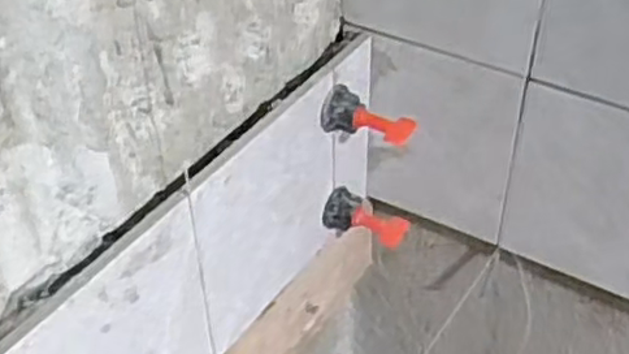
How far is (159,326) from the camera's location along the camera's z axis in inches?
19.08

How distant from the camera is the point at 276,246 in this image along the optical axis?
1.903ft

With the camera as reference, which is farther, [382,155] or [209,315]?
[382,155]

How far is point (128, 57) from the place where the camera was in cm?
42.5

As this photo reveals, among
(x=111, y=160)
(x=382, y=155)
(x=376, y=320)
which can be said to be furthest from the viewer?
(x=376, y=320)

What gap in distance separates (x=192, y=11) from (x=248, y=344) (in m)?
0.254

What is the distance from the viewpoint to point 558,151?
561mm

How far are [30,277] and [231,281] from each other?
0.513ft

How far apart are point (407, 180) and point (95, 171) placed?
29.5cm

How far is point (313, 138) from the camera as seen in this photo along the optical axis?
56.9 cm

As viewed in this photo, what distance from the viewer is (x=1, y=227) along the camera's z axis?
0.388 metres

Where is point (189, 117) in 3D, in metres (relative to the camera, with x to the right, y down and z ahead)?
(-0.072, -0.034, 0.486)

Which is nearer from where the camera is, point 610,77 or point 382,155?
point 610,77

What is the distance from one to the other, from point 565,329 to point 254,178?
319 millimetres

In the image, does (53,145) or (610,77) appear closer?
(53,145)

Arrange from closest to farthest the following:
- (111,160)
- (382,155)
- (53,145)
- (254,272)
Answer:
(53,145), (111,160), (254,272), (382,155)

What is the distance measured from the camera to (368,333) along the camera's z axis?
83.7 cm

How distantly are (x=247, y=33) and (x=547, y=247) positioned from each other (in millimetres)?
271

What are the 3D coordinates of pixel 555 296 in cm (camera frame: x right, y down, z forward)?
(19.5, 9.6, 67.1)

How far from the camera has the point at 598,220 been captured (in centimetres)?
57.0

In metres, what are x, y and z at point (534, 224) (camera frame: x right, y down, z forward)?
(0.160, 0.035, 0.606)

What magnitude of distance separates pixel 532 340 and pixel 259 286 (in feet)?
0.863

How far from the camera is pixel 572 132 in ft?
1.795
